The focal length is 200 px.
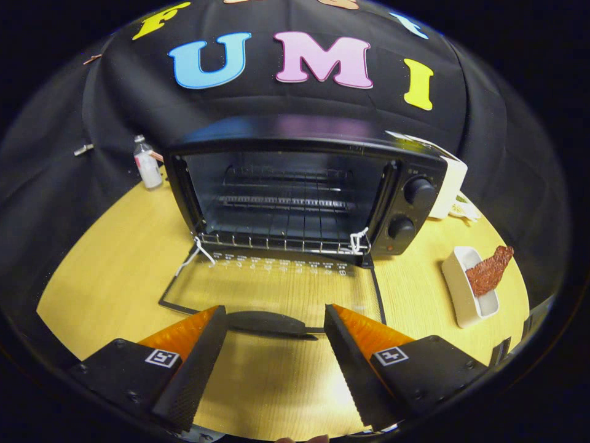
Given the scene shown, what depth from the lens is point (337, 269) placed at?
10.90 inches

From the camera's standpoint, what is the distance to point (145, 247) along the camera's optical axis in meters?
0.310

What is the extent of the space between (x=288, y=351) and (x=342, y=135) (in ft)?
0.916

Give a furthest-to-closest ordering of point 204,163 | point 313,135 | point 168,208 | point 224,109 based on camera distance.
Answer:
point 224,109 > point 168,208 > point 204,163 > point 313,135

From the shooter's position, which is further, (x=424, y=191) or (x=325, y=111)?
(x=325, y=111)

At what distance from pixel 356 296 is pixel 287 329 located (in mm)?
100

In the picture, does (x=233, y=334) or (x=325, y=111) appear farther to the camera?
(x=325, y=111)

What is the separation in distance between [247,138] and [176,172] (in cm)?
10.3

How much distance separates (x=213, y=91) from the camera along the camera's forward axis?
540mm

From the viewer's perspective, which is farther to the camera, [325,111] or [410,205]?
[325,111]

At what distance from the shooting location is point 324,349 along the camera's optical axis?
181 mm

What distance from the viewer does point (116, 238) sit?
0.329 metres

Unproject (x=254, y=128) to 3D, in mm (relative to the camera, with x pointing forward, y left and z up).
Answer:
(219, 47, 131)

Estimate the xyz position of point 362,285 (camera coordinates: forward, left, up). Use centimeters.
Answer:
(25.4, -9.4, -9.8)

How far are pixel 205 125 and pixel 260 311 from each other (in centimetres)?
74.2

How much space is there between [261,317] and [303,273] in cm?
9.2

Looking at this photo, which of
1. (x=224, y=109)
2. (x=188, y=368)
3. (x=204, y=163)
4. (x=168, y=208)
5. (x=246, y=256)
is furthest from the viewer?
(x=224, y=109)

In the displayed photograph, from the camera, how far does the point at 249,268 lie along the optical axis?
28.1 cm

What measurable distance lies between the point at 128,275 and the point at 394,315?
1.406 ft

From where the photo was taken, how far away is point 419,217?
22.9 cm

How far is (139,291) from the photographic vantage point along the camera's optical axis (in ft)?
0.758

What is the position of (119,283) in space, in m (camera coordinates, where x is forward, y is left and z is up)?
(0.235, 0.304, -0.124)

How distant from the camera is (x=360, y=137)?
20.0 cm
